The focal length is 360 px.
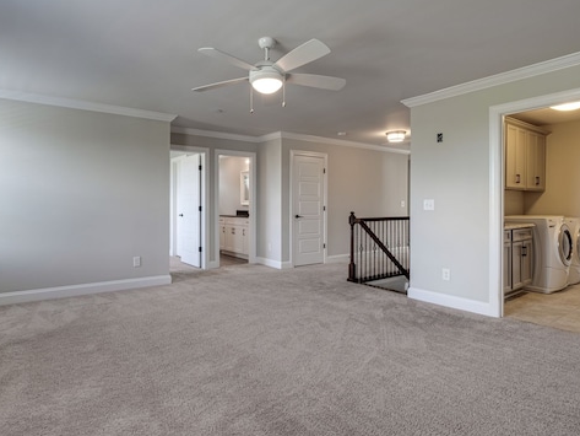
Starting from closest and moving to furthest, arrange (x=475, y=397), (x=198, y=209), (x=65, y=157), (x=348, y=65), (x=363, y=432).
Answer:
(x=363, y=432)
(x=475, y=397)
(x=348, y=65)
(x=65, y=157)
(x=198, y=209)

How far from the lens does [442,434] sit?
1.94m

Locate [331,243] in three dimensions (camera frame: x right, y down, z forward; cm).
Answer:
(80, 50, 733)

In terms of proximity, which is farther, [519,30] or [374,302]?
[374,302]

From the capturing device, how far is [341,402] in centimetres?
219

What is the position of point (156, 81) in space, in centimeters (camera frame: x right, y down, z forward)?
(-143, -145, 367)

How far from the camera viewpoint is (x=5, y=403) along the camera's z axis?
201 cm

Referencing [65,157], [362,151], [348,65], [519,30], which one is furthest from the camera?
[362,151]

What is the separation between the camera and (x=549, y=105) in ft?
11.8

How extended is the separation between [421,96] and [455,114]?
18.2 inches

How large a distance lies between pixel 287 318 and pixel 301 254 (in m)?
3.15

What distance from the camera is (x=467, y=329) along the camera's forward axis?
352cm

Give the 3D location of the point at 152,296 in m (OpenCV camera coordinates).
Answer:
(-1.74, 0.98, 4.44)

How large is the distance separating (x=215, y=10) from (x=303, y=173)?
458 centimetres

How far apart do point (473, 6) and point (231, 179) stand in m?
6.81

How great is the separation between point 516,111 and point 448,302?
2.14 meters

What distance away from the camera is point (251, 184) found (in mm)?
6918

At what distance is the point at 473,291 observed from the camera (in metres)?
4.10

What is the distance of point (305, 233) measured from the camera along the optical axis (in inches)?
272

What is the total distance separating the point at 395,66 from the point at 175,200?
6.28 meters

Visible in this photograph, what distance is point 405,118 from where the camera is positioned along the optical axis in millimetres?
5539

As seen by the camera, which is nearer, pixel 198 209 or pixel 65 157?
pixel 65 157

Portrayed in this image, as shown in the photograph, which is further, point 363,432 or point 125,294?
point 125,294
